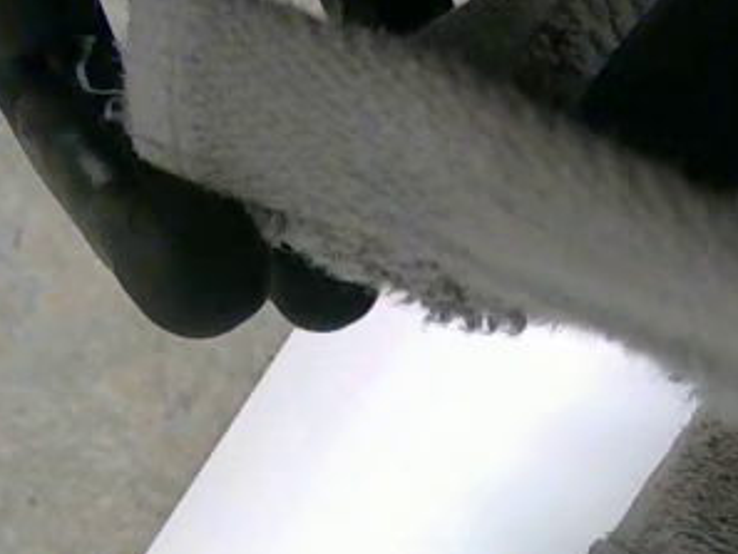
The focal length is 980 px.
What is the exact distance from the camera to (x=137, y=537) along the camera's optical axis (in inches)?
22.01

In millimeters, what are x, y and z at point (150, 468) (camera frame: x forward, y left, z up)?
(562, 123, -109)

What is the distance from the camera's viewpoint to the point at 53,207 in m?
0.544

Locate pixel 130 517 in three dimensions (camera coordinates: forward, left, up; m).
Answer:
(0.558, 0.133, -0.137)

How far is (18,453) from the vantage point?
0.538m

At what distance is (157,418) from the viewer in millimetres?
563

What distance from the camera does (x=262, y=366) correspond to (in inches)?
22.91

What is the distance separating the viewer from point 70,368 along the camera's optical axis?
21.53 inches

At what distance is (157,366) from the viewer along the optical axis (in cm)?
56.3

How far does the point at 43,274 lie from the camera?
0.542 metres

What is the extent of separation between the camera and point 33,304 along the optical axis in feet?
1.773
